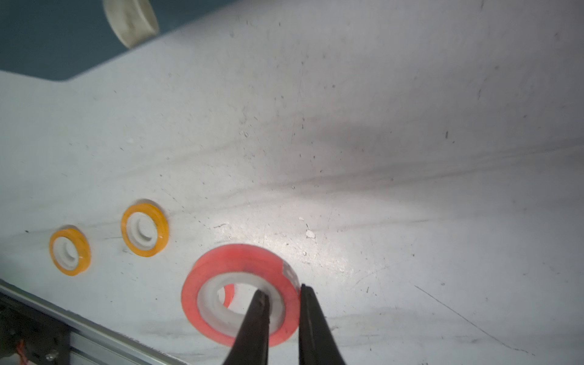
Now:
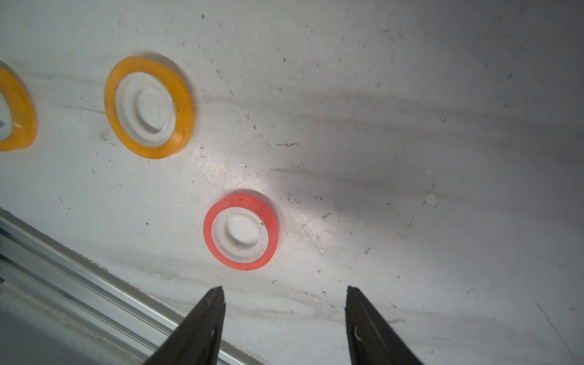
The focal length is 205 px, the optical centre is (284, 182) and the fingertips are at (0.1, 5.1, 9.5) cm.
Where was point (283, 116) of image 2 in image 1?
[212, 211]
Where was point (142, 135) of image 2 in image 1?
[143, 244]
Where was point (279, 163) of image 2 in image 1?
[219, 237]
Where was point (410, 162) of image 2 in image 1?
[288, 215]
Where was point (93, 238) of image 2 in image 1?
[127, 319]
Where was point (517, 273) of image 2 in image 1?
[390, 267]
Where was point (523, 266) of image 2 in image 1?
[390, 260]
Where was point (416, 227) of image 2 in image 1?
[310, 254]
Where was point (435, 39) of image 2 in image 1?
[270, 151]
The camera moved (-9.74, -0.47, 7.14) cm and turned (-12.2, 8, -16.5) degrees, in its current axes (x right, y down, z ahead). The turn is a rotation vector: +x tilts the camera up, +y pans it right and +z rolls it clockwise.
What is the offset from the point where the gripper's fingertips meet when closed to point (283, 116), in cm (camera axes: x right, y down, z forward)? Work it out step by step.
In image 1: (212, 211)
Lens distortion: small
Corrected for the turn = (212, 211) rotated by (12.2, -8, 16.5) degrees = (179, 141)
Shift in x = 179 - 283 = -104 px
Pixels from centre = 179 - 284 = -105 px
Depth = (focal length * move right - pixels from centre * move ahead) / shift = (205 * (-9.74) - (-105) * 7.14) / (-104) = (-1996.7 - (-749.7)) / (-104) = -1247 / (-104) = 12.0 cm
Right of the camera ≈ -0.1 cm
Down from the camera ≈ -3.6 cm
Offset = (right, down, depth) - fingertips = (-0.1, -3.6, 12.0) - (0.1, 5.1, 9.5) = (-0.2, -8.7, 2.5) cm
Is that point where the fingertips would close? no
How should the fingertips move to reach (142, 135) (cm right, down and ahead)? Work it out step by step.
In image 1: (143, 244)
Lens distortion: small
Corrected for the turn = (143, 244) rotated by (12.2, -8, 16.5) degrees = (93, 153)
Shift in x = 93 - 142 = -49 px
Pixels from centre = 93 - 284 = -191 px
Depth = (focal length * move right - pixels from centre * move ahead) / shift = (205 * (-9.74) - (-191) * 7.14) / (-49) = (-1996.7 - (-1363.74)) / (-49) = -632.96 / (-49) = 12.9 cm
Right of the camera ≈ -9.0 cm
Down from the camera ≈ -2.8 cm
Offset = (right, down, depth) - fingertips = (-9.0, -2.8, 12.9) - (0.1, 5.1, 9.5) = (-9.1, -7.9, 3.4) cm
Is that point where the fingertips would close? no
